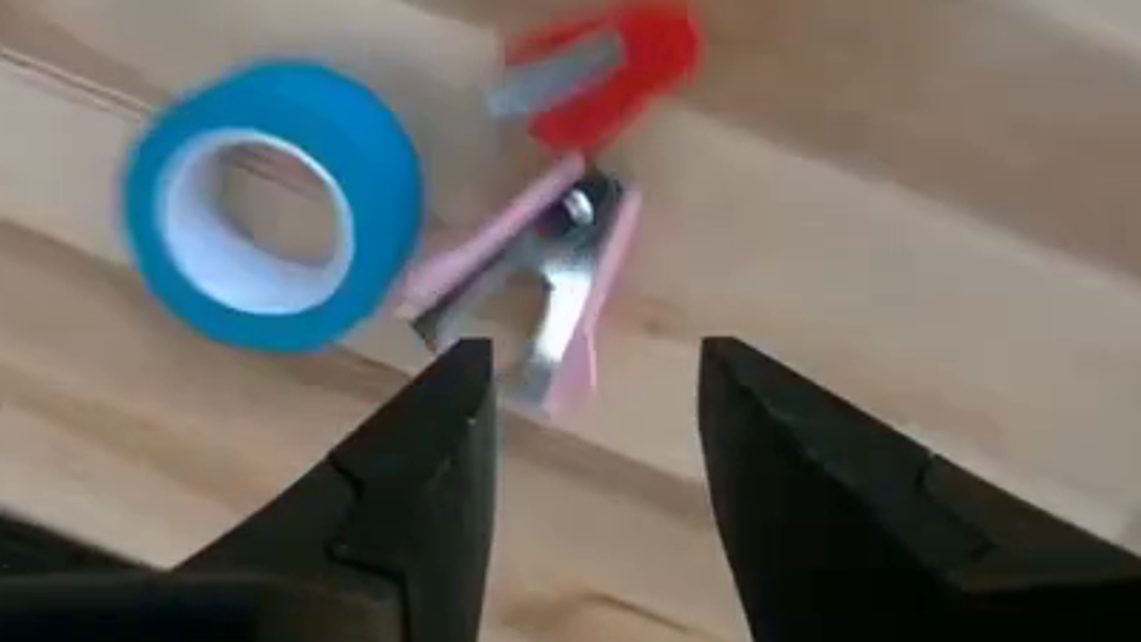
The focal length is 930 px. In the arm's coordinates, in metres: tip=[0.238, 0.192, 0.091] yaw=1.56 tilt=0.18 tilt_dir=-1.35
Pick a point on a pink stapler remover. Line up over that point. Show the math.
Pink stapler remover: at (549, 283)
Spot straight below the gripper: (654, 125)
Error right in the image ~ -0.021 m
Error up in the image ~ -0.036 m
Image right, in the arm's axes = (cos(yaw), sin(yaw)) = (cos(1.56), sin(1.56)) = (0.011, 1.000)
Image up, in the arm's axes = (-sin(yaw), cos(yaw)) = (-1.000, 0.011)
Move = error right * image right + error up * image up = -0.021 * (0.011, 1.000) + (-0.036) * (-1.000, 0.011) = (0.036, -0.021) m
New position = tip + move = (0.238, 0.192) + (0.036, -0.021) = (0.274, 0.171) m
Length of the move = sqrt(0.036**2 + (-0.021)**2) = 0.042 m
Lined up before moving (within 0.02 m)? 0.042 >= 0.02, so no
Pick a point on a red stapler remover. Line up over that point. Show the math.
Red stapler remover: at (597, 64)
Spot straight below the gripper: (654, 125)
Error right in the image ~ -0.012 m
Error up in the image ~ 0.015 m
Image right, in the arm's axes = (cos(yaw), sin(yaw)) = (cos(1.56), sin(1.56)) = (0.011, 1.000)
Image up, in the arm's axes = (-sin(yaw), cos(yaw)) = (-1.000, 0.011)
Move = error right * image right + error up * image up = -0.012 * (0.011, 1.000) + 0.015 * (-1.000, 0.011) = (-0.015, -0.012) m
New position = tip + move = (0.238, 0.192) + (-0.015, -0.012) = (0.223, 0.180) m
Length of the move = sqrt((-0.015)**2 + (-0.012)**2) = 0.019 m
Lined up before moving (within 0.02 m)? 0.019 < 0.02, so yes
